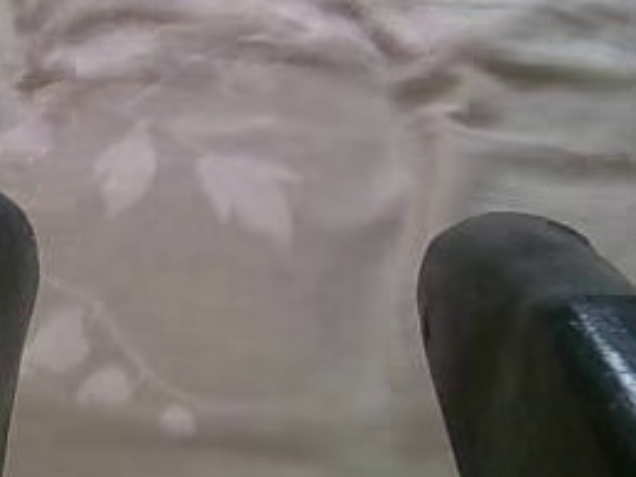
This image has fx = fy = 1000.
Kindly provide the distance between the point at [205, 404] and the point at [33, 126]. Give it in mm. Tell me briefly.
roughly 116 millimeters
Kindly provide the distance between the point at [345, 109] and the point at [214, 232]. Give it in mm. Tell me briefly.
roughly 78 millimeters
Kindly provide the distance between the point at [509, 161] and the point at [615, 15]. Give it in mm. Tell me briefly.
roughly 107 millimeters
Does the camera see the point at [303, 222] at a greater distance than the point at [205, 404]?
yes
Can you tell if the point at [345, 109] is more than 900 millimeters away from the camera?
no
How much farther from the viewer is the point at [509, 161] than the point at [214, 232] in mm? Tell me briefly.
The point at [509, 161] is farther by 50 millimeters.
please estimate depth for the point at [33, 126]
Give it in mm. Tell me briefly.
Roughly 332 millimeters from the viewpoint.
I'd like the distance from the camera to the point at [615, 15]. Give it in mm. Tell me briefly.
About 438 millimeters from the camera.
